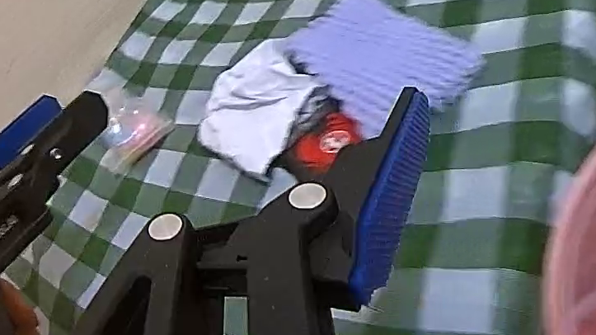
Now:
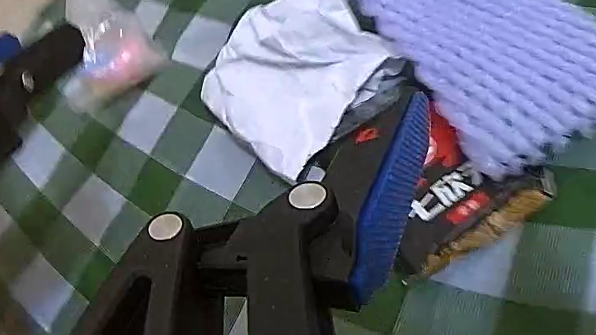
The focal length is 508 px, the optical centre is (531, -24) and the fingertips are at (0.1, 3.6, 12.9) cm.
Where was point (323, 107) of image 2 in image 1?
[276, 127]
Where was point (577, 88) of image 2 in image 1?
[431, 81]
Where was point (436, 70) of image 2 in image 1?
[341, 87]
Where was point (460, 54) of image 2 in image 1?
[356, 74]
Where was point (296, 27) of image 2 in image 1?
[252, 78]
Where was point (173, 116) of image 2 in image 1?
[182, 159]
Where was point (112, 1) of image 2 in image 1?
[125, 91]
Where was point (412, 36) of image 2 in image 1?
[326, 69]
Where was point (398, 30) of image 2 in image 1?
[318, 67]
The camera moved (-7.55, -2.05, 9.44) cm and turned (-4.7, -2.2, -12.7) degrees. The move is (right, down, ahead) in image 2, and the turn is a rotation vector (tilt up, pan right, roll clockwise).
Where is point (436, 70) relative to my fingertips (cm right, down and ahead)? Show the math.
In image 1: (341, 87)
Lens distortion: too large to triangulate
Depth ≈ 20.4 cm
Right of the camera ≈ -3.9 cm
Down from the camera ≈ 3.9 cm
From the fingertips = (right, down, depth) − fingertips = (-3.9, 3.9, 20.4) − (0.1, 3.6, 12.9) = (-4.0, 0.3, 7.5) cm
Is that point where the fingertips would close? no
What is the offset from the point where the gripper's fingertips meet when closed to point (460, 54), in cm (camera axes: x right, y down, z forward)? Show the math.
In image 1: (356, 74)
Lens distortion: too large to triangulate
Depth ≈ 21.0 cm
Right of the camera = (x − centre x) × depth / focal length = (460 − 531) × 21.0 / 508 = -2.9 cm
Down from the camera = (y − centre y) × depth / focal length = (54 − (-24)) × 21.0 / 508 = 3.2 cm
From the fingertips = (right, down, depth) − fingertips = (-2.9, 3.2, 21.0) − (0.1, 3.6, 12.9) = (-3.0, -0.4, 8.1) cm
Is that point where the fingertips would close? no
